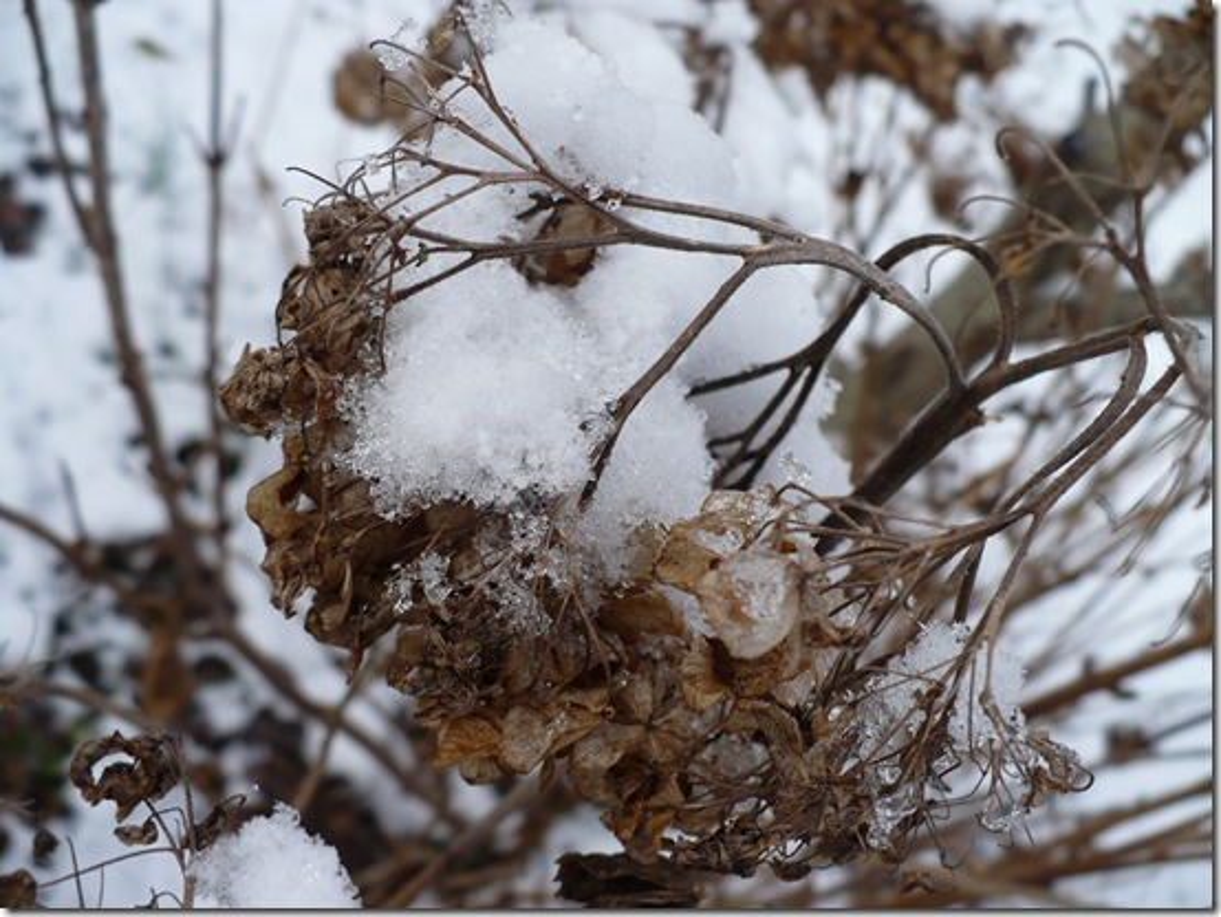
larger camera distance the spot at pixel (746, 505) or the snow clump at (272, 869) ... the snow clump at (272, 869)
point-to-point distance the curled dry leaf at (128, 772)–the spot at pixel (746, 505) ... 111 millimeters
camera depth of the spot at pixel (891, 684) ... 249 millimeters
